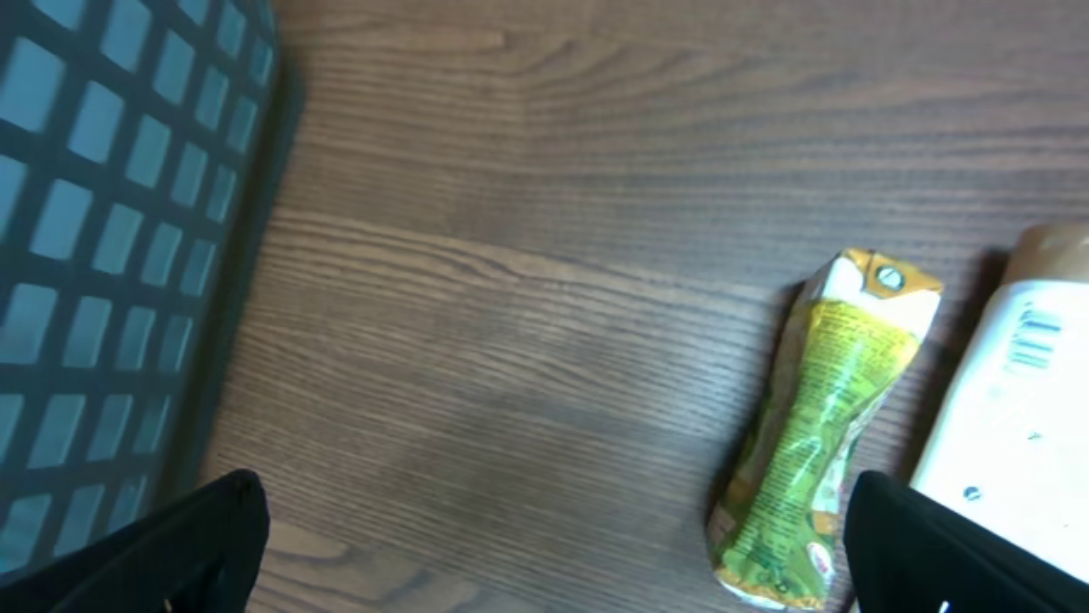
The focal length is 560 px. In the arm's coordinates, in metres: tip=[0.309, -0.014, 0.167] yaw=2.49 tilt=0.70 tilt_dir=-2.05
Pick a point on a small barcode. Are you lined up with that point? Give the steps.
Small barcode: at (1038, 331)
Spot straight below the gripper: (595, 462)
Offset right in the image ≈ 0.166 m
Offset up in the image ≈ 0.051 m
Image right, in the arm's axes = (cos(yaw), sin(yaw)) = (cos(2.49), sin(2.49)) = (-0.795, 0.606)
Image up, in the arm's axes = (-sin(yaw), cos(yaw)) = (-0.606, -0.795)
Move = offset right × image right + offset up × image up = 0.166 × (-0.795, 0.606) + 0.051 × (-0.606, -0.795) = (-0.163, 0.060) m
Goal = tip + move = (0.309, -0.014) + (-0.163, 0.060) = (0.146, 0.046) m
Length of the move = √((-0.163)² + 0.060²) = 0.174 m
Lined up (within 0.02 m)? 0.174 ≥ 0.02, so no
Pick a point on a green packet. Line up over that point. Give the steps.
Green packet: at (863, 309)
Spot straight below the gripper: (595, 462)
Offset right in the image ≈ 0.100 m
Offset up in the image ≈ 0.057 m
Image right, in the arm's axes = (cos(yaw), sin(yaw)) = (cos(2.49), sin(2.49)) = (-0.795, 0.606)
Image up, in the arm's axes = (-sin(yaw), cos(yaw)) = (-0.606, -0.795)
Move = offset right × image right + offset up × image up = 0.100 × (-0.795, 0.606) + 0.057 × (-0.606, -0.795) = (-0.114, 0.015) m
Goal = tip + move = (0.309, -0.014) + (-0.114, 0.015) = (0.195, 0.001) m
Length of the move = √((-0.114)² + 0.015²) = 0.115 m
Lined up already (within 0.02 m)? 0.115 ≥ 0.02, so no
